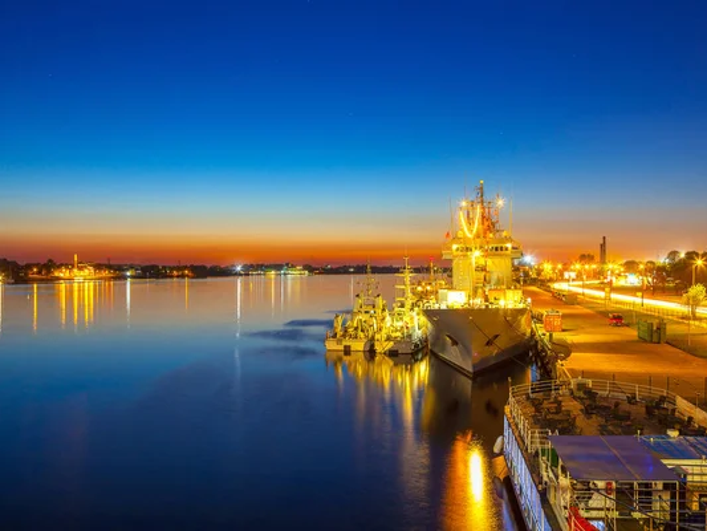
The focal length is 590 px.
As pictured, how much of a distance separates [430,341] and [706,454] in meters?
39.4

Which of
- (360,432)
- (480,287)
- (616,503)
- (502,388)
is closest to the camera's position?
(616,503)

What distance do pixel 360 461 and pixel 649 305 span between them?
61.6 m

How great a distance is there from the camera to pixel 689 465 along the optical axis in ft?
43.5

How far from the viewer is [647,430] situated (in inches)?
738

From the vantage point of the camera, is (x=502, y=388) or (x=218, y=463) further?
(x=502, y=388)

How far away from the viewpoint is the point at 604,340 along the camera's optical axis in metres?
45.0

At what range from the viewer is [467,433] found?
29514mm

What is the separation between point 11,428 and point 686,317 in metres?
56.7

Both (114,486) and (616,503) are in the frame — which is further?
(114,486)

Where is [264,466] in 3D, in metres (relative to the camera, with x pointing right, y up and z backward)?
(-3.81, -8.63, -25.26)

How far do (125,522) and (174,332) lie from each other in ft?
196

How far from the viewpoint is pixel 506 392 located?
38.0 m

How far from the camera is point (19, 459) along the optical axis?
2645 centimetres

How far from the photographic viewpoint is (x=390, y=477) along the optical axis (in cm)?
2391

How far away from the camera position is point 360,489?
22.8m

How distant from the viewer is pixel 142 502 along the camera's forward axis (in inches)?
845

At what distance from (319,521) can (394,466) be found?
589 cm

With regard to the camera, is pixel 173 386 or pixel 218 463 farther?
pixel 173 386

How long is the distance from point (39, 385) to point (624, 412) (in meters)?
40.3

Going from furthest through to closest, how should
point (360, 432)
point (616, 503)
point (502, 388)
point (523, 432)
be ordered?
1. point (502, 388)
2. point (360, 432)
3. point (523, 432)
4. point (616, 503)

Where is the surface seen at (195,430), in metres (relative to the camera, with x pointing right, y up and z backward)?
(-8.24, -8.63, -30.73)

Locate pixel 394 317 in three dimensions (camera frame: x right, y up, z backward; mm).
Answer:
(4262, -5444, -61086)
